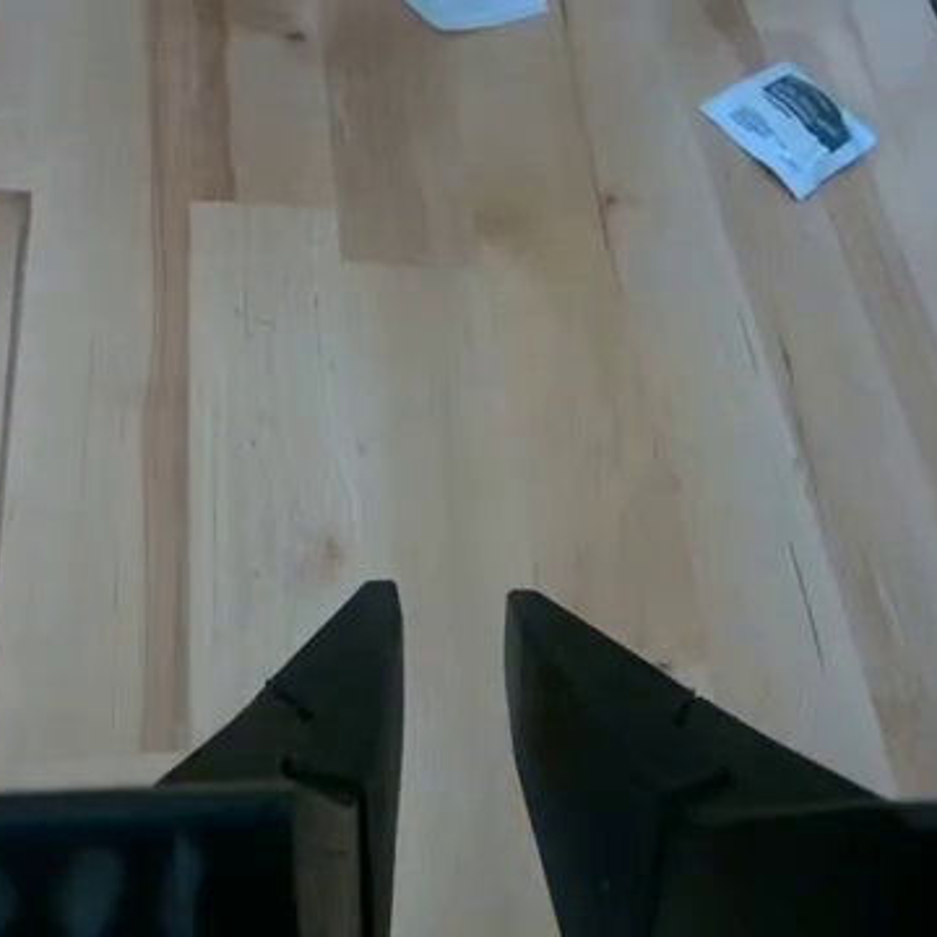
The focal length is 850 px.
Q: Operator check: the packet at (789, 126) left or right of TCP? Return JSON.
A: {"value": "right"}
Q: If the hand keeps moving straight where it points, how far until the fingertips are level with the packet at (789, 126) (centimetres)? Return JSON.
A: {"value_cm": 23.8}
